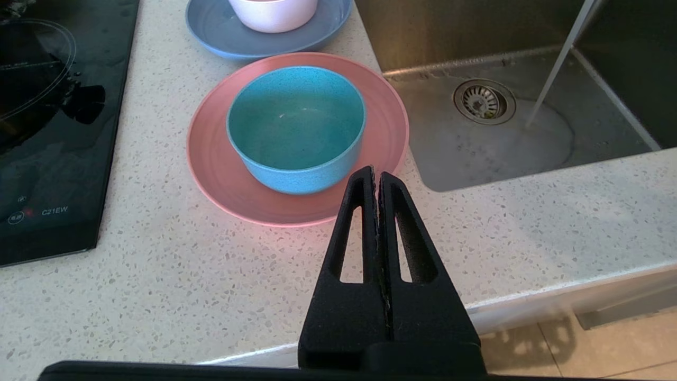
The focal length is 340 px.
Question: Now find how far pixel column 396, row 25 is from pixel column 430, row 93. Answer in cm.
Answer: 13.9 centimetres.

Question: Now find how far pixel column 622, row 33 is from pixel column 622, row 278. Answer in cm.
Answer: 54.8 centimetres.

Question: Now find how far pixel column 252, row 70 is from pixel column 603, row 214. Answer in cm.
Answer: 34.1 centimetres.

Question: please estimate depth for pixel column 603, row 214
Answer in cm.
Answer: 29.2 centimetres.

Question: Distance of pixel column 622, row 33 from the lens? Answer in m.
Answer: 0.599 metres.

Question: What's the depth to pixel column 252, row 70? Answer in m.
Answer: 0.335 metres.

